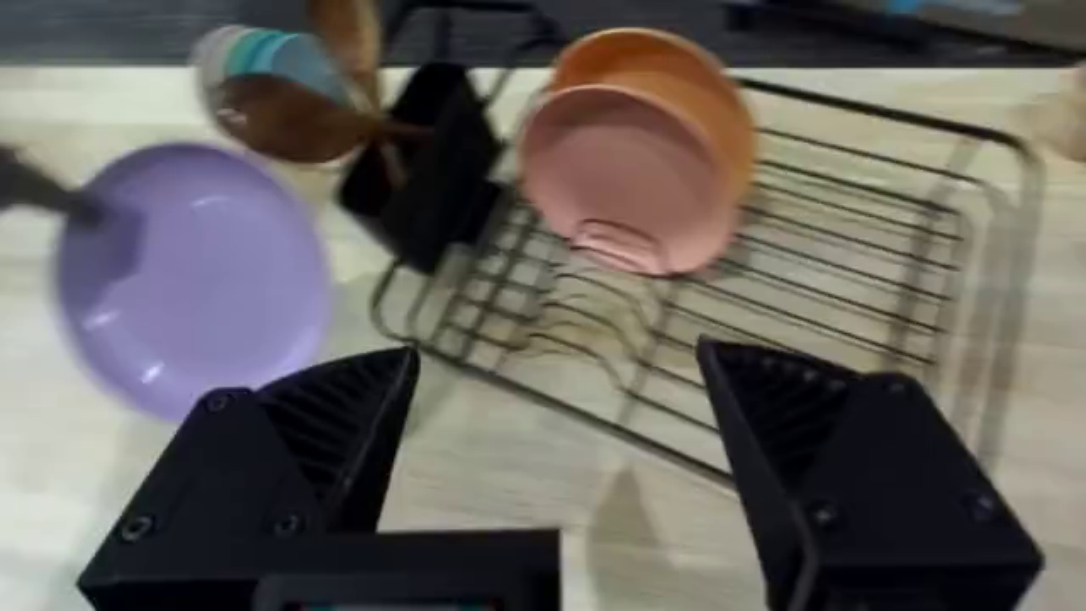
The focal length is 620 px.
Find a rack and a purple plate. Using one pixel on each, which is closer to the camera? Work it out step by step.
Rack: at (815, 323), depth ~ 49.3 cm
Purple plate: at (194, 270), depth ~ 38.5 cm
Depths: 38.5 < 49.3
Closer to the camera: purple plate
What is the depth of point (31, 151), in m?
0.743
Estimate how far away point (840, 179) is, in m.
0.543
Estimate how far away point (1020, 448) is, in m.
0.430
